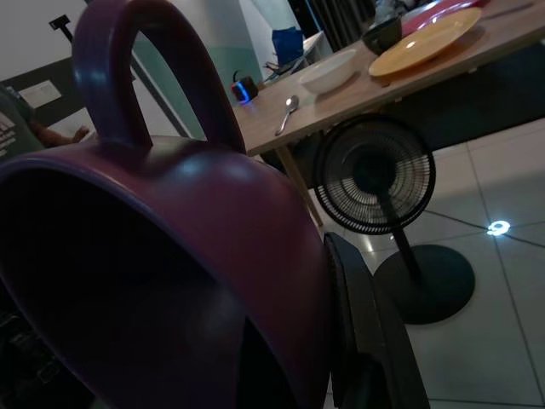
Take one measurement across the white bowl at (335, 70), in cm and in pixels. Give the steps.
Actual size ≈ 11.8 cm
Edges: (305, 86), (353, 62)
Apparent size = sqrt((353 - 305)^2 + (86 - 62)^2) = 54 px
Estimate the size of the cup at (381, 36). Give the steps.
Actual size ≈ 8.8 cm
Edges: (367, 47), (400, 24)
Apparent size = sqrt((400 - 367)^2 + (47 - 24)^2) = 40 px
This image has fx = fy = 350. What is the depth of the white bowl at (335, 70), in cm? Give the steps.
Depth = focal length * actual size / apparent size = 350 * 11.8 / 54 = 76.5 cm
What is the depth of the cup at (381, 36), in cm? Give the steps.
Depth = focal length * actual size / apparent size = 350 * 8.8 / 40 = 77.0 cm
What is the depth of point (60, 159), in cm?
6.1
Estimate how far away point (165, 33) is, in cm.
8.0
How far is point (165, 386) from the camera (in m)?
0.10
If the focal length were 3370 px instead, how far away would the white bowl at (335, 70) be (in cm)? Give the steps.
Depth = focal length * actual size / apparent size = 3370 * 11.8 / 54 = 736.4 cm
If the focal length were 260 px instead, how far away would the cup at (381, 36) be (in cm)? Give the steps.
Depth = focal length * actual size / apparent size = 260 * 8.8 / 40 = 57.2 cm
